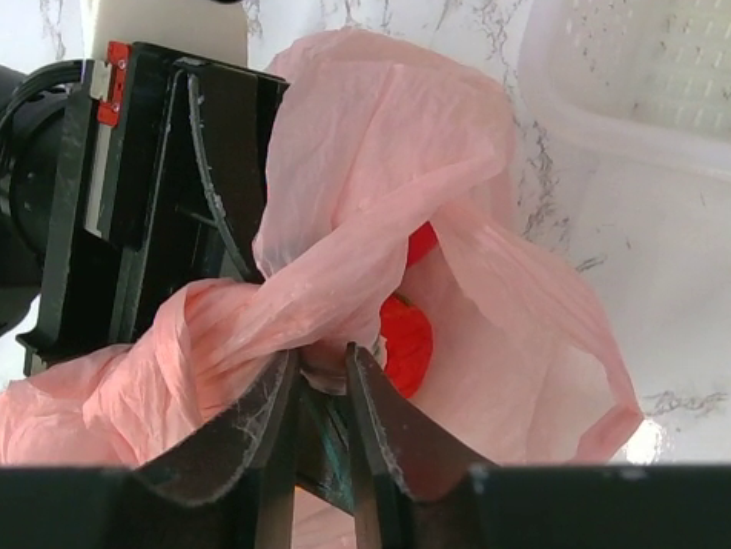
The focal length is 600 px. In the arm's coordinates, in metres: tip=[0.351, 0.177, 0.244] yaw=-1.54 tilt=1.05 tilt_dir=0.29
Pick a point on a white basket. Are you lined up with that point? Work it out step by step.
White basket: at (650, 60)
Where the gripper would land if lowered vertically: (321, 360)
Gap right in the image ~ 0.100 m
Gap up in the image ~ 0.163 m
Image right, in the arm's axes = (cos(yaw), sin(yaw)) = (cos(-1.54), sin(-1.54)) = (0.031, -1.000)
Image up, in the arm's axes = (-sin(yaw), cos(yaw)) = (1.000, 0.031)
Move = gap right * image right + gap up * image up = 0.100 * (0.031, -1.000) + 0.163 * (1.000, 0.031) = (0.166, -0.095) m
New position = tip + move = (0.351, 0.177) + (0.166, -0.095) = (0.517, 0.082) m
Distance to move = sqrt(0.166**2 + (-0.095)**2) = 0.191 m
Lined up (within 0.02 m)? 0.191 >= 0.02, so no
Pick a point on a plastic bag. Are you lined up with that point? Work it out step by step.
Plastic bag: at (390, 140)
Where the gripper would land if lowered vertically: (321, 360)
Gap right in the image ~ 0.017 m
Gap up in the image ~ 0.057 m
Image right, in the arm's axes = (cos(yaw), sin(yaw)) = (cos(-1.54), sin(-1.54)) = (0.031, -1.000)
Image up, in the arm's axes = (-sin(yaw), cos(yaw)) = (1.000, 0.031)
Move = gap right * image right + gap up * image up = 0.017 * (0.031, -1.000) + 0.057 * (1.000, 0.031) = (0.058, -0.015) m
New position = tip + move = (0.351, 0.177) + (0.058, -0.015) = (0.409, 0.162) m
Distance to move = sqrt(0.058**2 + (-0.015)**2) = 0.060 m
Lined up (within 0.02 m)? 0.060 >= 0.02, so no
